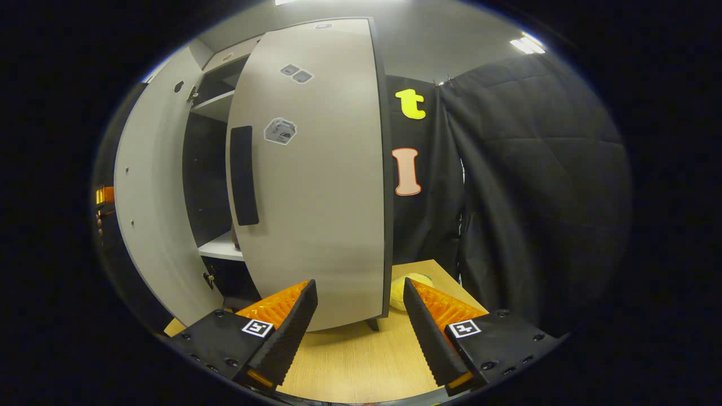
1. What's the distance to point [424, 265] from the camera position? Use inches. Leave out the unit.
28.8
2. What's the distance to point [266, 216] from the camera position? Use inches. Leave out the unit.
8.6
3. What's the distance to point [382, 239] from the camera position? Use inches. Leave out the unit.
11.2
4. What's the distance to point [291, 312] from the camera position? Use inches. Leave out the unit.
3.3
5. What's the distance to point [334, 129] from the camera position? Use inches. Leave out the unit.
8.6
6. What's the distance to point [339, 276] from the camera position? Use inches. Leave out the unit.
10.8
